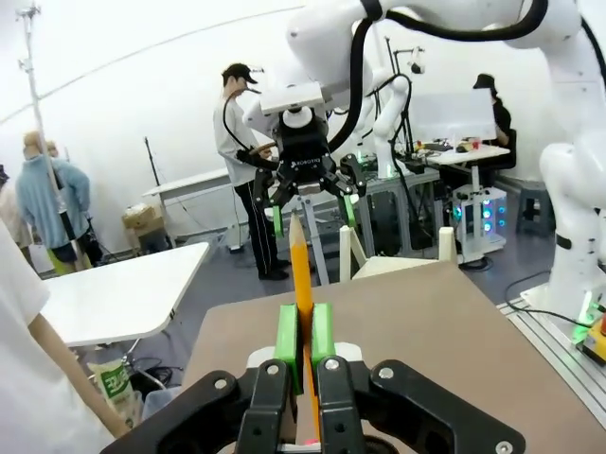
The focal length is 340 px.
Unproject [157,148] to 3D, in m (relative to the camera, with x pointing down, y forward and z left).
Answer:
(-0.990, 3.671, 1.714)

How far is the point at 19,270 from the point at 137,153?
147.85 inches

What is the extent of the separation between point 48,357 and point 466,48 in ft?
15.043

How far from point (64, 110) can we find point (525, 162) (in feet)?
17.915

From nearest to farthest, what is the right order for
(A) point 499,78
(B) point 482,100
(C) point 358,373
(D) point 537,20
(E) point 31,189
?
(C) point 358,373 < (D) point 537,20 < (E) point 31,189 < (B) point 482,100 < (A) point 499,78

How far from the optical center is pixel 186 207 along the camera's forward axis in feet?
12.630

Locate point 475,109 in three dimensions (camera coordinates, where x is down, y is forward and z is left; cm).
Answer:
(-90.5, 218.7, -124.8)

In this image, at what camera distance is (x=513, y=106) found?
120.44 inches

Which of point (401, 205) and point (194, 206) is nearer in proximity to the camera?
point (401, 205)

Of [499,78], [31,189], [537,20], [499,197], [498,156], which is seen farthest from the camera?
[499,78]

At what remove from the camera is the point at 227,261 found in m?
3.623

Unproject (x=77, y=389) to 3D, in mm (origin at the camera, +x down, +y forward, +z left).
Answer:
(268, 453, 390)

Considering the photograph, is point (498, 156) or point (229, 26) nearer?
point (498, 156)

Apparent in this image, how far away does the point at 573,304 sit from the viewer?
0.603m

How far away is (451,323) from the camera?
57.5 centimetres

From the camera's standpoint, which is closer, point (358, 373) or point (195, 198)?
point (358, 373)

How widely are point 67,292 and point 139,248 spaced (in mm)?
2704

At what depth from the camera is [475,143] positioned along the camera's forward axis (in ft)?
7.613

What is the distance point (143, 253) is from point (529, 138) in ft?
14.600

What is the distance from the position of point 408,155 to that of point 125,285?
7.519 feet

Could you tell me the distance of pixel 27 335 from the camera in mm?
353

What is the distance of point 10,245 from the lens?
14.79 inches

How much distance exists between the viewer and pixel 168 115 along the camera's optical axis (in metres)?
3.571
